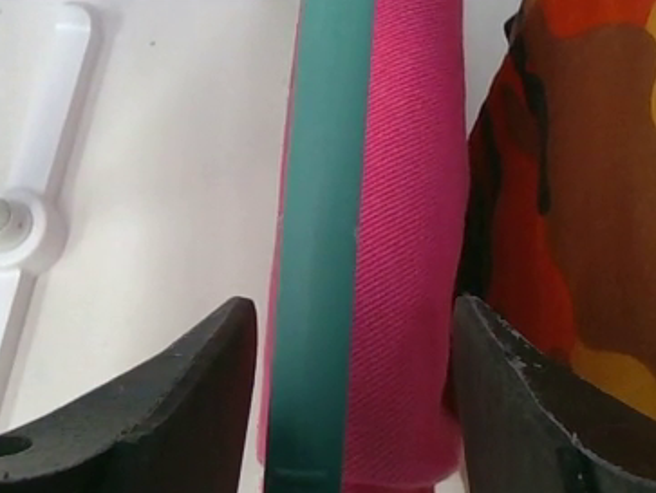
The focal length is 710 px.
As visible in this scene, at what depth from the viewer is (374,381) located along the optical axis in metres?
0.16

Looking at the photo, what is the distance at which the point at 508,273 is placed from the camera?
0.803 ft

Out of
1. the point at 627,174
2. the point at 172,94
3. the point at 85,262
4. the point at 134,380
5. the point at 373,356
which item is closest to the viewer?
the point at 134,380

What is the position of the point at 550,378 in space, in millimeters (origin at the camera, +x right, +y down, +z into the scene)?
(31, 19, 99)

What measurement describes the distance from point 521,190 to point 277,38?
14.07 inches

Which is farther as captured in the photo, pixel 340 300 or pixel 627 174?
pixel 627 174

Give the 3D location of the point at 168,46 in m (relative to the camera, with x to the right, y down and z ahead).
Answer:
(-0.124, -0.158, 0.557)

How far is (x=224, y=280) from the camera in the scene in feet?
1.61

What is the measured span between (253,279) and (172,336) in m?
0.07

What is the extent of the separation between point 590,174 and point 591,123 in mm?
14

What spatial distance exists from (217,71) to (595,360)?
42.8 centimetres

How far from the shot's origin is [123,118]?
539 millimetres

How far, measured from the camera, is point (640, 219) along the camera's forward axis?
0.17 metres

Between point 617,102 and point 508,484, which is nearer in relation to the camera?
point 508,484

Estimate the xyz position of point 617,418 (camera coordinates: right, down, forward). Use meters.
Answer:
(0.035, 0.021, 0.085)

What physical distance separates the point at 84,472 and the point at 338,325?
4.9cm

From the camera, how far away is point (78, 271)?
19.77 inches

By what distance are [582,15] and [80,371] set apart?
0.40 m

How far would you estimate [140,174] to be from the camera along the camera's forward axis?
52.3 centimetres

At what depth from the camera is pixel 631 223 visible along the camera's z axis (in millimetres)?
177

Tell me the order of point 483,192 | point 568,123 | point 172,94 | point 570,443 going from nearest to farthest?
point 570,443 → point 568,123 → point 483,192 → point 172,94

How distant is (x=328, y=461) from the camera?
10.8cm

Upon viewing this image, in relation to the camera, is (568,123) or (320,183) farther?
(568,123)
